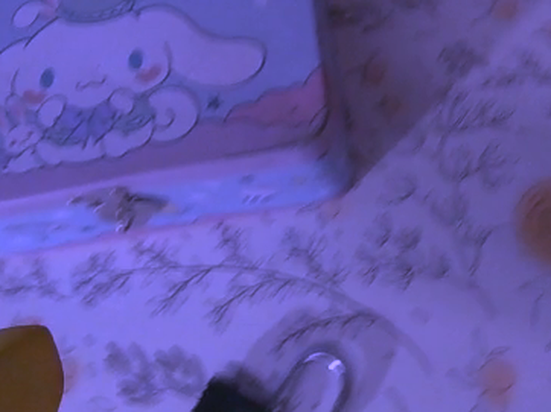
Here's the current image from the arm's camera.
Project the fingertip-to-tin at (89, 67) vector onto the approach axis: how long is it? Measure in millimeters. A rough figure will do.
134 millimetres
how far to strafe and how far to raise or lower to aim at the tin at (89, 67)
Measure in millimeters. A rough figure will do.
95 millimetres left, 1 millimetre up
